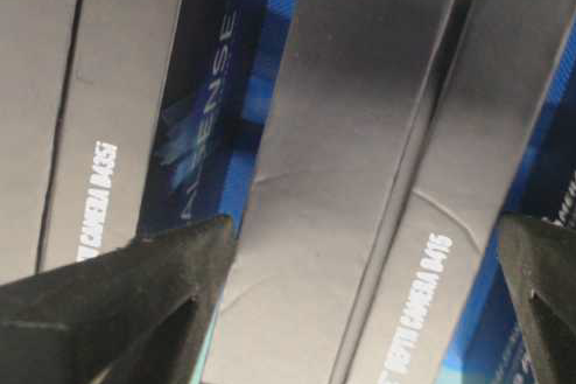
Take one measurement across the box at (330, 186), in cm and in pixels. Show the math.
Real span ≈ 3.3 cm
Edge pixels: (256, 167), (401, 205)
Apparent span = √((401 - 256)² + (205 - 167)²) = 150 px
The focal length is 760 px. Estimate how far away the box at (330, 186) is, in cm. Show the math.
Depth = focal length × real span / apparent span = 760 × 3.3 / 150 = 16.7 cm
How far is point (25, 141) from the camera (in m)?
0.172
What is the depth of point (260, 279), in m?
0.177
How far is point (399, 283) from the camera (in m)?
0.173
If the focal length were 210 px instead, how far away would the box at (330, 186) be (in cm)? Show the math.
Depth = focal length × real span / apparent span = 210 × 3.3 / 150 = 4.6 cm
